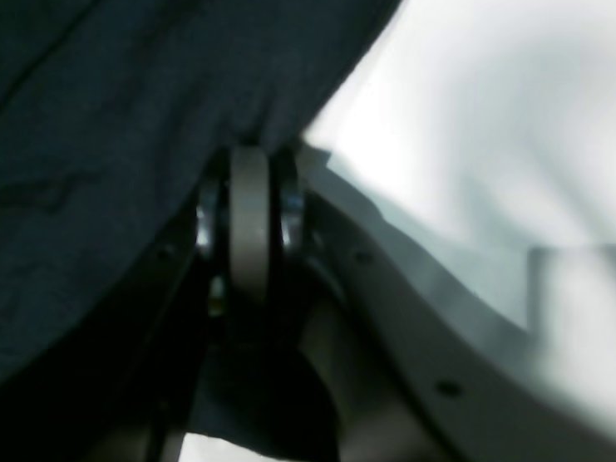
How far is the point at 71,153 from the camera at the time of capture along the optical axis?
147 millimetres

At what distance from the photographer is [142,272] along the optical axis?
0.077 m

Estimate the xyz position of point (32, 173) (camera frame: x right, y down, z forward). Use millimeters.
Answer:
(-97, -20, 150)

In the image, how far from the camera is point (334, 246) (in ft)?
0.279

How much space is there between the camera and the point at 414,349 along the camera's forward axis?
0.064 m

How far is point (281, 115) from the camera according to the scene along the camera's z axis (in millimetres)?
118

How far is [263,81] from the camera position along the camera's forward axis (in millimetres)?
119

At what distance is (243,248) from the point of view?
90 millimetres

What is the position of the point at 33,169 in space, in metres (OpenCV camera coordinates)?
(-0.096, -0.021, 0.150)

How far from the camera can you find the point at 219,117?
0.410 ft

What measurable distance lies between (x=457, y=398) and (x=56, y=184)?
145mm

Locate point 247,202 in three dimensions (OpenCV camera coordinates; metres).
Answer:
(-0.013, -0.006, 0.092)

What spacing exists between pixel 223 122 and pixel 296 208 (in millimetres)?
47

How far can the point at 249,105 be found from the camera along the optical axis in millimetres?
121
